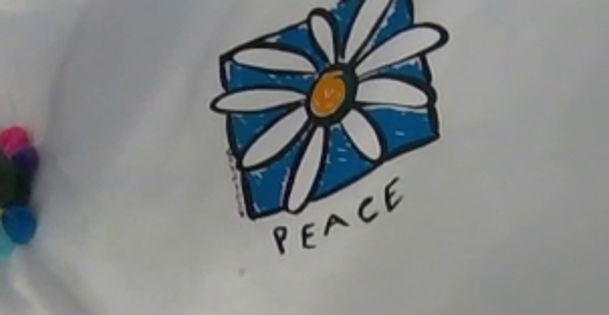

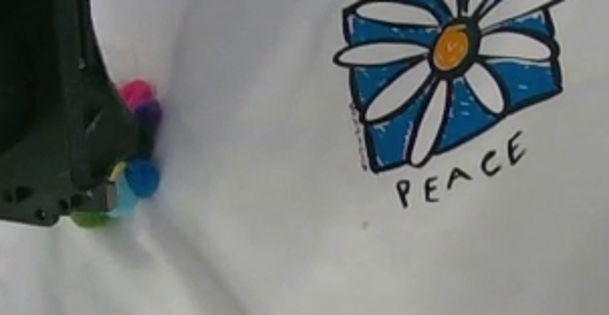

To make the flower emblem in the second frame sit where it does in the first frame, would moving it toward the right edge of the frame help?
No.
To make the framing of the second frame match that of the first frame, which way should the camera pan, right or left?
Right.
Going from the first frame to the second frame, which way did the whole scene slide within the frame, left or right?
Right.
